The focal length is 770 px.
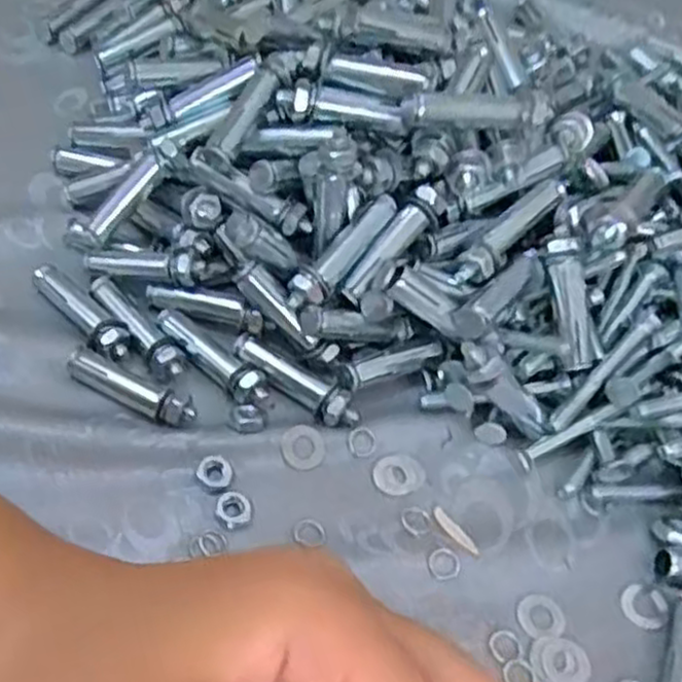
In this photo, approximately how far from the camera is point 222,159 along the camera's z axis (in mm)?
310

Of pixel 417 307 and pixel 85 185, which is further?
pixel 85 185

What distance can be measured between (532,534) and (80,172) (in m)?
0.247

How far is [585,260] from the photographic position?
32.4cm

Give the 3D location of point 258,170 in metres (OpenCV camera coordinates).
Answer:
(-0.036, -0.065, 0.318)

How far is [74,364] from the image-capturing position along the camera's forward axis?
0.290m

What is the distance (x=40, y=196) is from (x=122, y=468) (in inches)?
5.73

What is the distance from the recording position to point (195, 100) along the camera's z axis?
33.5 cm

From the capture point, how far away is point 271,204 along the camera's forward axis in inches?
12.60

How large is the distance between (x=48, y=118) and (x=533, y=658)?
318 millimetres

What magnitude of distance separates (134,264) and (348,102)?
0.103m

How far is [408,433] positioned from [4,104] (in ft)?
0.841

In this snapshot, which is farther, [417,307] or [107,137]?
[107,137]

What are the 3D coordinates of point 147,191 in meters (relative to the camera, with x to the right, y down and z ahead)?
(-0.082, -0.061, 0.323)

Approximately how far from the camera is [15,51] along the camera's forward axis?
1.303 ft

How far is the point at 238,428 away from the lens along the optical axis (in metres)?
0.293

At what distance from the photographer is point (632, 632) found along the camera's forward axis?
28.7 centimetres

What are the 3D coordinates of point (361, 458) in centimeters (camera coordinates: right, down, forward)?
(0.5, 4.6, 30.1)

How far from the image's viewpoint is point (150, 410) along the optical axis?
287 millimetres

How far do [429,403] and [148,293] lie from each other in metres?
0.121
